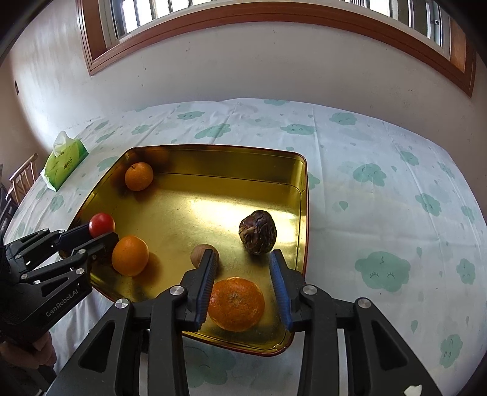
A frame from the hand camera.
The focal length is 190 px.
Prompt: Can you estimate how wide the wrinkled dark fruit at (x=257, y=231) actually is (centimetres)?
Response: 3.1 cm

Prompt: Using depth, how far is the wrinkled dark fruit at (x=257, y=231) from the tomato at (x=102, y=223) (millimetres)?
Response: 152 mm

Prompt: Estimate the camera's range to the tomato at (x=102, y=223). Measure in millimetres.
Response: 148 mm

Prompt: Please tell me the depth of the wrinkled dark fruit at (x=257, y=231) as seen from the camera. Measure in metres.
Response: 0.149 m

